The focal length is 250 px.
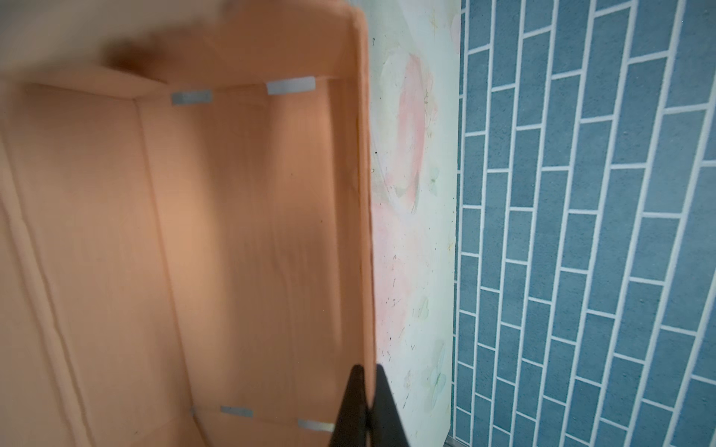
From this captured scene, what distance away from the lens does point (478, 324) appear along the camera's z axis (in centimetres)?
54.8

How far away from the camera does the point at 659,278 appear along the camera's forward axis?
0.37 meters

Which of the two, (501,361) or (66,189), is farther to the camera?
(501,361)

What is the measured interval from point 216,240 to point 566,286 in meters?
0.54

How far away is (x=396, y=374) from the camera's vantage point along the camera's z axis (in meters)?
0.37

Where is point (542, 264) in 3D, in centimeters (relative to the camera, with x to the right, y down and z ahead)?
(32.4, 5.5, 45.2)

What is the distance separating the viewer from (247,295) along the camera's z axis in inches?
5.71

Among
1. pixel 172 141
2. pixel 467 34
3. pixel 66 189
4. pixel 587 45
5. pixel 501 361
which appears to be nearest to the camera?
pixel 66 189

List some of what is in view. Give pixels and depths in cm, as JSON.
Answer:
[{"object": "paper box", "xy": [232, 232], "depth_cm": 13.8}]

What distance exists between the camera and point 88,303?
11.4 centimetres

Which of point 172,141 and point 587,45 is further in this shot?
point 587,45

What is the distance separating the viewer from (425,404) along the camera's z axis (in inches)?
19.15

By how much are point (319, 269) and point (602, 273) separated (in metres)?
0.49

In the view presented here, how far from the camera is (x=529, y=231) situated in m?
0.45

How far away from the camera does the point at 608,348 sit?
42.2cm

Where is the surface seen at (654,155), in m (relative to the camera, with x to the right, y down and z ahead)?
(0.402, -0.099, 0.345)

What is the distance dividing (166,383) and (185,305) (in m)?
0.04

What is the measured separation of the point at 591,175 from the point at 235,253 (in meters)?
0.50
